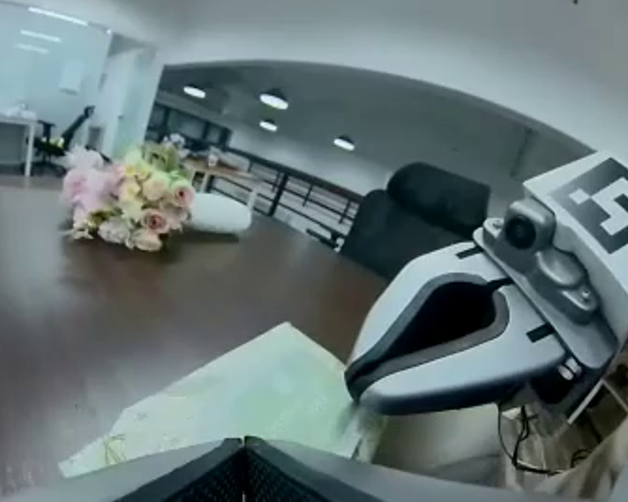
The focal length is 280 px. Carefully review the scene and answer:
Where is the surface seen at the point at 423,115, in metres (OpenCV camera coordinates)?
(1.610, -1.922, 4.061)

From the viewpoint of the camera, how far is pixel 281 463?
3.17 inches

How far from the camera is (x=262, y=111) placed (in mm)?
4946

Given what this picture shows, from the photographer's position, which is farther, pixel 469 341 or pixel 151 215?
pixel 151 215

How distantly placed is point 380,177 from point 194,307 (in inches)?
176.14

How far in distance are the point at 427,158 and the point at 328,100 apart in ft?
5.677

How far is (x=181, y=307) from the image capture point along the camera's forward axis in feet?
0.883

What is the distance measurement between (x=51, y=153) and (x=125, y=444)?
4.552 m

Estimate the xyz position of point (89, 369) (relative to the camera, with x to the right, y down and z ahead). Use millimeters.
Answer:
(-151, 79, 142)

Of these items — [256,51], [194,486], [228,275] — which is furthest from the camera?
[256,51]

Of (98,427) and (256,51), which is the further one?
(256,51)

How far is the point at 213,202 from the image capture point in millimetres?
529

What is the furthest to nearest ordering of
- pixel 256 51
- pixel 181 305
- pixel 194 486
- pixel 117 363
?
pixel 256 51
pixel 181 305
pixel 117 363
pixel 194 486

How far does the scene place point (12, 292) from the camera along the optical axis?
0.157m

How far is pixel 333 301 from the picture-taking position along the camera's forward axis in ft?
1.636

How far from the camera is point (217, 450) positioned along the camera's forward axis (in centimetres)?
8.2

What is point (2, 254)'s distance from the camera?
18.8 centimetres

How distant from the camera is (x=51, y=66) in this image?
8.792 feet

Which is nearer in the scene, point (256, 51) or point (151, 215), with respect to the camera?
point (151, 215)

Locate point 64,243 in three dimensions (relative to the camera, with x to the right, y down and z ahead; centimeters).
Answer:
(-30.3, -2.1, 26.8)

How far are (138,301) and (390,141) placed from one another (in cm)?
454.8

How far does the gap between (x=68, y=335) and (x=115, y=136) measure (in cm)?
585.1

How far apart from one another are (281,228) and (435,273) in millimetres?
777
